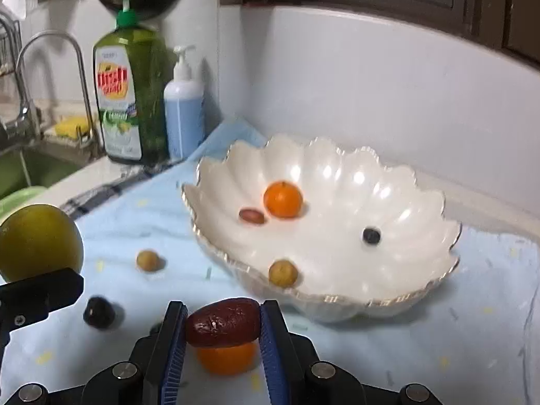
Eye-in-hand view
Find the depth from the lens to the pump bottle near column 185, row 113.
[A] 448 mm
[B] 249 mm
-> [A]
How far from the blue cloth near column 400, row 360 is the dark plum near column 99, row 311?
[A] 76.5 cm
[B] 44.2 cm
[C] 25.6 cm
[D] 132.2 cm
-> [C]
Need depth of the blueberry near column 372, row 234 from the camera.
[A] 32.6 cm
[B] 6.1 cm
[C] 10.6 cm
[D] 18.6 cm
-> [A]
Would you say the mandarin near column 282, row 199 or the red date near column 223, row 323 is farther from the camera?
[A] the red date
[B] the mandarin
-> [B]
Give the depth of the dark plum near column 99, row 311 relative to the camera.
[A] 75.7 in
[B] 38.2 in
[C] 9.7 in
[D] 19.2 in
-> [C]
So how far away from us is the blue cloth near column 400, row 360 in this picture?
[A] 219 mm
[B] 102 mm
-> [A]
